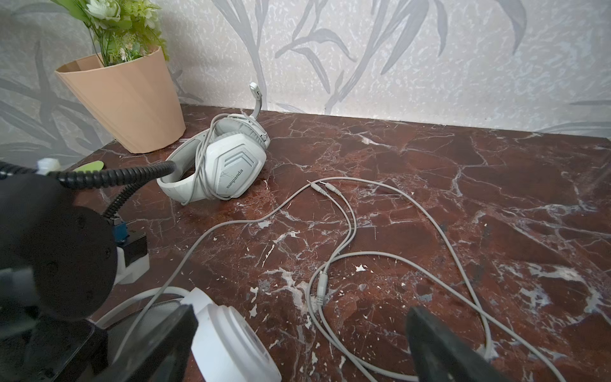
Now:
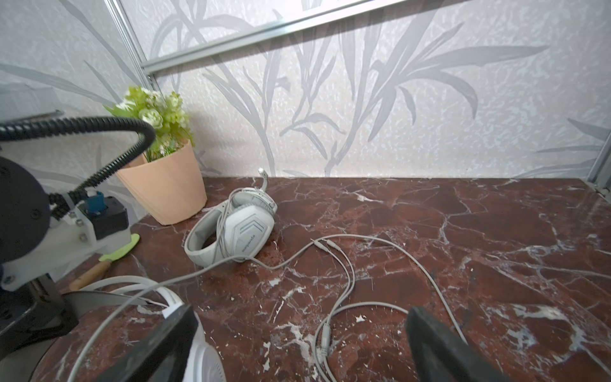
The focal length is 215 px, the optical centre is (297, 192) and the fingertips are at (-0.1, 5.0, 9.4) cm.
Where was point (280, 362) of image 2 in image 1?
[269, 309]
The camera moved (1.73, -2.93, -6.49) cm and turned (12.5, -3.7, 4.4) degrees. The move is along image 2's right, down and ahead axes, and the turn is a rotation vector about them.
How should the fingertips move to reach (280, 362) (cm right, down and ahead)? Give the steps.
Same point in image 1: (269, 309)
Lens distortion: small, but non-square pixels can throw off triangulation
Estimated depth ≈ 28.8 cm
Right of the camera ≈ -2.3 cm
Down from the camera ≈ 21.3 cm
Offset = (right, down, depth) − fingertips = (-2.3, 21.3, 28.8) − (-0.1, 5.0, 9.4) = (-2.2, 16.3, 19.4) cm
Between the fingers? no
